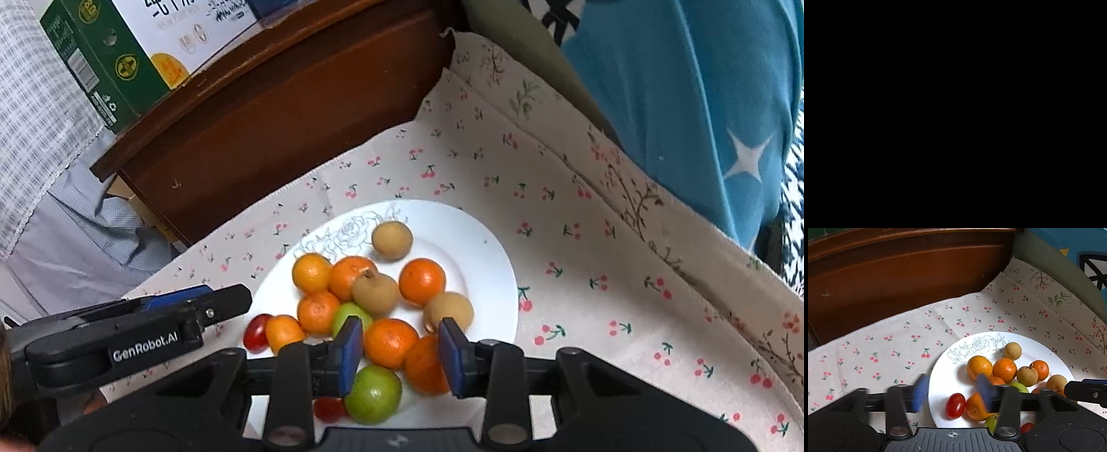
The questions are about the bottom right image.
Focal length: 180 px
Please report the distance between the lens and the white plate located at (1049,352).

26.4cm.

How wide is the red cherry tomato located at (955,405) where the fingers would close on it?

2.1cm.

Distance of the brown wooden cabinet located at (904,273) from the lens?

31.3cm.

